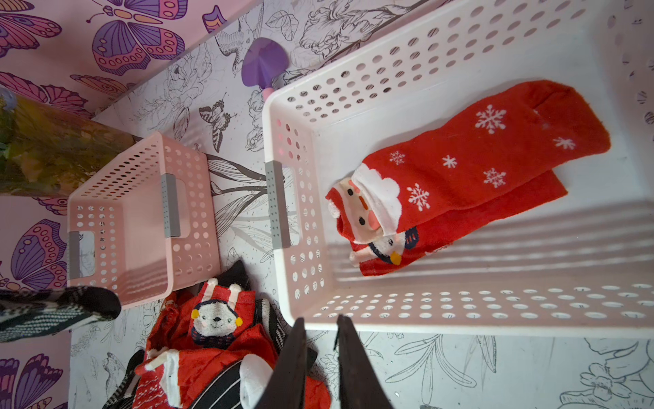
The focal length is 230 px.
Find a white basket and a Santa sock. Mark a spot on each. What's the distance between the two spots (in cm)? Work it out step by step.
White basket: at (553, 271), depth ≈ 18.7 cm
Santa sock: at (534, 126), depth ≈ 17.5 cm
Gap in the image plane ≈ 11.0 cm
Depth gap = 18.7 - 17.5 = 1.2 cm
Straight-line distance = sqrt(gap in the image plane^2 + depth gap^2) = sqrt(11.0^2 + 1.2^2) = 11.1 cm
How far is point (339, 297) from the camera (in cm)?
24.2
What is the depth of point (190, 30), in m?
0.445
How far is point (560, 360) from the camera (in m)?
0.185
